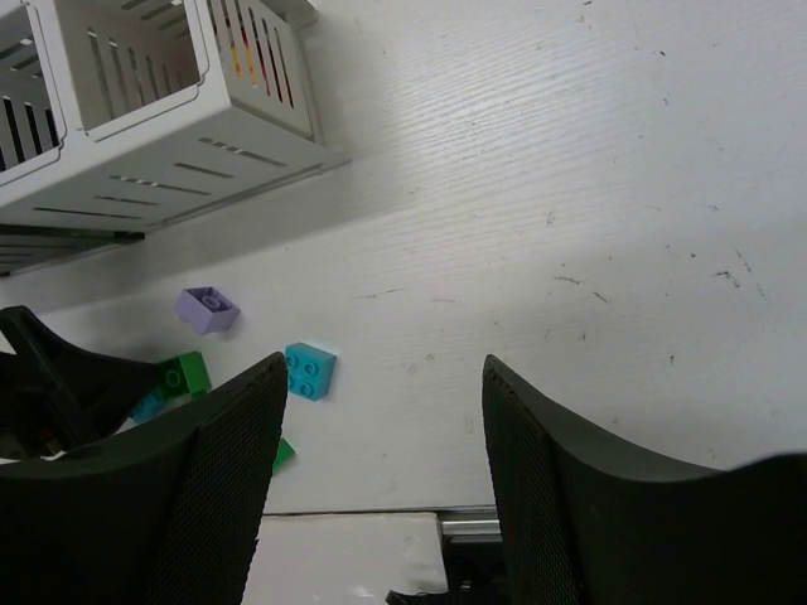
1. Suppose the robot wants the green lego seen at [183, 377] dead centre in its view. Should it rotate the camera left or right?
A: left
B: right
A
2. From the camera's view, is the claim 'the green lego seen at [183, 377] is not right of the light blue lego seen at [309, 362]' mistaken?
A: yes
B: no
B
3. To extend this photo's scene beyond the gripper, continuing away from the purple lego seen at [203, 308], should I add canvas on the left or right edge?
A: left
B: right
B
